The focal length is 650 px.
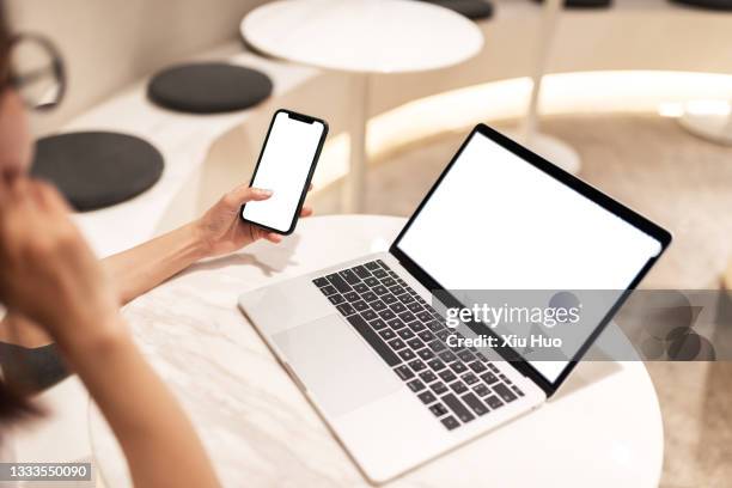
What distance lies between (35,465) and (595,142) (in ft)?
8.91

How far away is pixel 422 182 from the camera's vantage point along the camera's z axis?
2.68 meters

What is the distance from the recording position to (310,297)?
89 centimetres

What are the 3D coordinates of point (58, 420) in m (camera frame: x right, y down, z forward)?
(-0.50, 0.29, 1.05)

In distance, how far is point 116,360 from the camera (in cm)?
47

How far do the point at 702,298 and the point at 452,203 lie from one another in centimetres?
153

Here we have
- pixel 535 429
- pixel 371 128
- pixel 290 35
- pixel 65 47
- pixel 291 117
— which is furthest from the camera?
pixel 371 128

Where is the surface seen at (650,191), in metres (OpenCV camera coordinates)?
(1.16, -0.21, 2.65)

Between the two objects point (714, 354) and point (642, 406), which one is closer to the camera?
point (642, 406)

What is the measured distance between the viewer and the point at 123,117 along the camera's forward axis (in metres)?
1.91

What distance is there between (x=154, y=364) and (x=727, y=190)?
2.60 m

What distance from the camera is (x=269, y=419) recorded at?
72cm

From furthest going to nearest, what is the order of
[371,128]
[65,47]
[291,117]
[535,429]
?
[371,128] → [65,47] → [291,117] → [535,429]

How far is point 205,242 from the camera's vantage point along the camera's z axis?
96cm

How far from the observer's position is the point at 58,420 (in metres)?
1.05

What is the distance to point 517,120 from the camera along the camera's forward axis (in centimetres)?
330

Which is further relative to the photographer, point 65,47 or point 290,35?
point 65,47

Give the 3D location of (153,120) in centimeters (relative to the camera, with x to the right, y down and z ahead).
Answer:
(-62, -36, 190)

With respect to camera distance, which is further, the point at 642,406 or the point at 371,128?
the point at 371,128

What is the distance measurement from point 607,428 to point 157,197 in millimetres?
1167

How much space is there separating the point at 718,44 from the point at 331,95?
2.09 meters

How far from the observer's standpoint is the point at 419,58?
1.49 meters

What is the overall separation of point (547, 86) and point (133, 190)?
98.4 inches
